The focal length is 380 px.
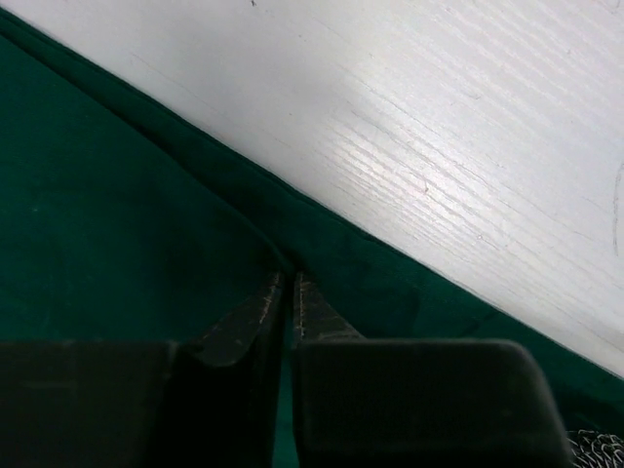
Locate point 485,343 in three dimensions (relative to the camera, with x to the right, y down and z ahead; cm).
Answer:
(1.7, 1.0, 3.5)

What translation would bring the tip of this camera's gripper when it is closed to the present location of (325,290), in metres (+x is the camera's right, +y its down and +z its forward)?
(0.014, 0.004, 0.003)

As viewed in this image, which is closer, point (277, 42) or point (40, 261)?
point (277, 42)

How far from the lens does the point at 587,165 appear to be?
5.56 inches

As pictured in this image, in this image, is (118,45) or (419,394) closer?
(419,394)

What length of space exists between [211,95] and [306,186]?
0.153ft

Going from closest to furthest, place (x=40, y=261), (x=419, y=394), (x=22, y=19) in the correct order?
(x=419, y=394) → (x=22, y=19) → (x=40, y=261)

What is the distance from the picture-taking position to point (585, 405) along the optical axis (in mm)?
172

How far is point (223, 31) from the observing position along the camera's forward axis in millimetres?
127

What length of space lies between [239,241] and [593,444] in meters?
0.174

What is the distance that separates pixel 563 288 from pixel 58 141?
0.203m

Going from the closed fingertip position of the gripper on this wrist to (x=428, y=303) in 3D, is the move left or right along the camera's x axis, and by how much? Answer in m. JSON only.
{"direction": "right", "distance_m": 0.056}

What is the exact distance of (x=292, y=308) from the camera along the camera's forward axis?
103 mm

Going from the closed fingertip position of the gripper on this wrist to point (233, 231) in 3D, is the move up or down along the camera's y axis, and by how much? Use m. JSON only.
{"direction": "up", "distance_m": 0.019}

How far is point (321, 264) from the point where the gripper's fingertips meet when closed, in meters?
0.013

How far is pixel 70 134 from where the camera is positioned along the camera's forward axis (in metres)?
0.134

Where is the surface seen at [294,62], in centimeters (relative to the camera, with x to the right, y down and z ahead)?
(-0.3, -6.0, 13.0)

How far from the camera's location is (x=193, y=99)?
0.438 ft

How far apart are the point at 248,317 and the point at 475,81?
11.1cm

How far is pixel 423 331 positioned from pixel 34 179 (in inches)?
6.38

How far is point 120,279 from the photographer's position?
151mm

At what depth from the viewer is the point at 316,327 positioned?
0.089 m

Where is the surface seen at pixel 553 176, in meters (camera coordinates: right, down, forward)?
(0.094, -0.023, 0.142)

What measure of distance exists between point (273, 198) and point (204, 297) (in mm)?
50

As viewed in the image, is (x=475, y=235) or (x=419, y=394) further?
(x=475, y=235)

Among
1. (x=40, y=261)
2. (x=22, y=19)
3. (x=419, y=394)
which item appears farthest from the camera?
(x=40, y=261)

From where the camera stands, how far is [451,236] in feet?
0.490
